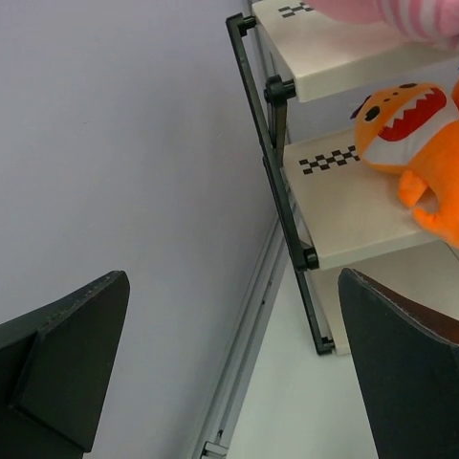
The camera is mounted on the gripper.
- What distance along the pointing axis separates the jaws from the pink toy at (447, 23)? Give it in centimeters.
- 12.9 cm along the approach axis.
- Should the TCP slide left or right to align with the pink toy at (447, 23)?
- The pink toy at (447, 23)? right.
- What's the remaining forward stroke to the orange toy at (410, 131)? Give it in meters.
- About 0.267 m along the axis.
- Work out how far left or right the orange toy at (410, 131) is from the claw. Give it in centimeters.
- Around 19.6 cm right.
